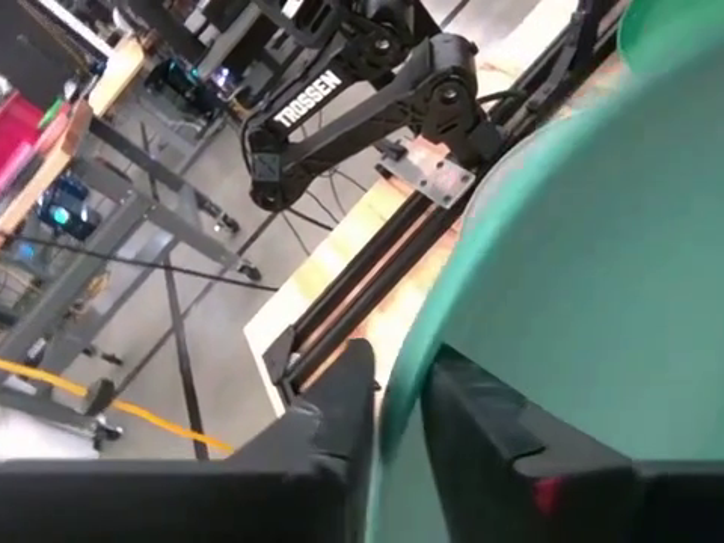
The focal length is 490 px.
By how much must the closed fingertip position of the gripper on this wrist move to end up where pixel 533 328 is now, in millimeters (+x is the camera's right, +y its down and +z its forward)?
(33, -6, 11)

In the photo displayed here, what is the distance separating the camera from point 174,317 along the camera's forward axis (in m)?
2.829

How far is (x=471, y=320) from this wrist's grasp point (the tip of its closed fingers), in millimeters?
18

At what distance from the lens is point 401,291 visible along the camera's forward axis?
572 millimetres

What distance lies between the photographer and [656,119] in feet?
0.370

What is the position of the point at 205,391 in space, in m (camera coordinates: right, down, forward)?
(-0.715, 0.550, 2.227)

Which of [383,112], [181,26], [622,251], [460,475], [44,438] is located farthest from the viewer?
[44,438]

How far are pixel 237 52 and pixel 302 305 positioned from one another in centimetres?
51.7

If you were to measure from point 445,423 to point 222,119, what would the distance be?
3965 mm

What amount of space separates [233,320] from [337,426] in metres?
2.421

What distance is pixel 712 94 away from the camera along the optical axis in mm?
114

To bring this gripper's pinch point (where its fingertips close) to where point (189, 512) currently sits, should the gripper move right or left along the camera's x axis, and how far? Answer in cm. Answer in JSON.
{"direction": "left", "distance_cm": 2.2}

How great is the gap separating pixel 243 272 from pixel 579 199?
241.3 cm

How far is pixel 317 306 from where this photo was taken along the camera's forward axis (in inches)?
24.88

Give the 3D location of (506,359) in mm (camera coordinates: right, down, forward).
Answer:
(35, 21, 119)

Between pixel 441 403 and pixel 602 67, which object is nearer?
pixel 441 403

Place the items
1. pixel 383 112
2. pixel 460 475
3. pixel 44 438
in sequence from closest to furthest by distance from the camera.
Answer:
1. pixel 460 475
2. pixel 383 112
3. pixel 44 438

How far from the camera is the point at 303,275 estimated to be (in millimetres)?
718

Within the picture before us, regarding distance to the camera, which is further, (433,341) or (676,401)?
(676,401)

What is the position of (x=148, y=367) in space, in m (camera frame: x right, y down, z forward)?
(-1.194, 0.536, 2.713)

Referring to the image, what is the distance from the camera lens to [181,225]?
2127 millimetres

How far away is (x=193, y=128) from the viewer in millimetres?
3694

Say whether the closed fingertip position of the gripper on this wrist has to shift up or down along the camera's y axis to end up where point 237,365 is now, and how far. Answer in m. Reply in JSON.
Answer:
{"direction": "down", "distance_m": 0.401}

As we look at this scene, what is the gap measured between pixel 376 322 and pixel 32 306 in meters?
1.893

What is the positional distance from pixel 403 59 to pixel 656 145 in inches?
15.74

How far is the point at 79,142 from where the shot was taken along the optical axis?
1.797 meters

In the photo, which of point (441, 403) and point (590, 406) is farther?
point (590, 406)
